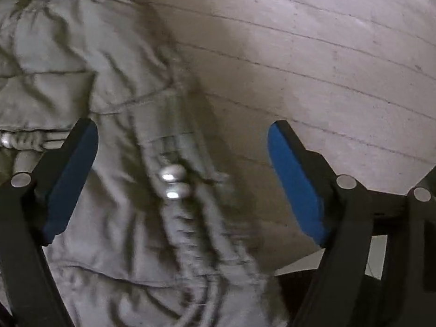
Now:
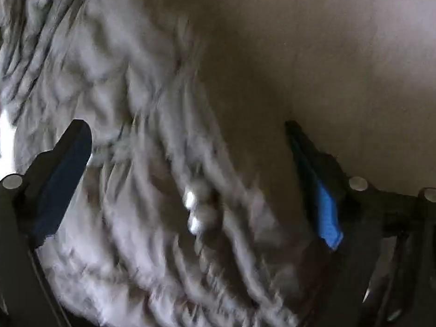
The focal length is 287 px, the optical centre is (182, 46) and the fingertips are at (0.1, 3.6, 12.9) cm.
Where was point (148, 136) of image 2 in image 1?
[119, 131]
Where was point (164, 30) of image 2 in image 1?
[161, 60]
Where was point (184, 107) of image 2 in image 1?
[169, 115]
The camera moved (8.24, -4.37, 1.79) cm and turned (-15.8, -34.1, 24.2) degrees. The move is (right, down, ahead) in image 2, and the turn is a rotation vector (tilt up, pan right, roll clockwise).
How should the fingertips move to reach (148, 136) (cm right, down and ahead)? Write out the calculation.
In image 1: (119, 131)
Lens distortion: small
With the camera's turn undone = (119, 131) rotated by (15.8, 34.1, -24.2) degrees = (317, 34)
Disparity in x = 317 - 148 = 169 px
Pixels from centre = 317 - 182 = 135 px
Depth = (focal length · move right - pixels from centre · move ahead) / disparity = (287 · 8.24 - 135 · 1.79) / 169 = (2364.88 - 241.65) / 169 = 2123.23 / 169 = 12.6 cm
Right of the camera ≈ -1.5 cm
Down from the camera ≈ 4.1 cm
From the fingertips = (right, down, depth) - fingertips = (-1.5, 4.1, 12.6) - (0.1, 3.6, 12.9) = (-1.6, 0.5, -0.3) cm
Between the fingers? yes
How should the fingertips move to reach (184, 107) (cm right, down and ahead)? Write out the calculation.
In image 1: (169, 115)
Lens distortion: small
With the camera's turn undone = (169, 115) rotated by (15.8, 34.1, -24.2) degrees = (370, -2)
Disparity in x = 370 - 184 = 186 px
Pixels from centre = 370 - 182 = 188 px
Depth = (focal length · move right - pixels from centre · move ahead) / disparity = (287 · 8.24 - 188 · 1.79) / 186 = (2364.88 - 336.52) / 186 = 2028.36 / 186 = 10.9 cm
Right of the camera = (x - centre x) · depth / focal length = (184 - 182) · 10.9 / 287 = 0.1 cm
Down from the camera = (y - centre y) · depth / focal length = (107 - 46) · 10.9 / 287 = 2.3 cm
From the fingertips = (right, down, depth) - fingertips = (0.1, 2.3, 10.9) - (0.1, 3.6, 12.9) = (0.0, -1.3, -2.0) cm
Between the fingers? maybe
